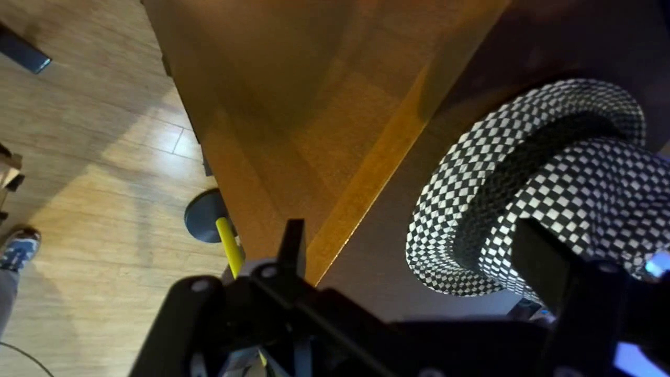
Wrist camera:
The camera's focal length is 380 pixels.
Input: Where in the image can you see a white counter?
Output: I can't answer that: there isn't a white counter in the photo.
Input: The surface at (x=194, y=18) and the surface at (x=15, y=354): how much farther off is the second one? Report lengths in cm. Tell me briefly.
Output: 130 centimetres behind.
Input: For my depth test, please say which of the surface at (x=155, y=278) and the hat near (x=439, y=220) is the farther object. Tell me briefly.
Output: Probably the surface at (x=155, y=278).
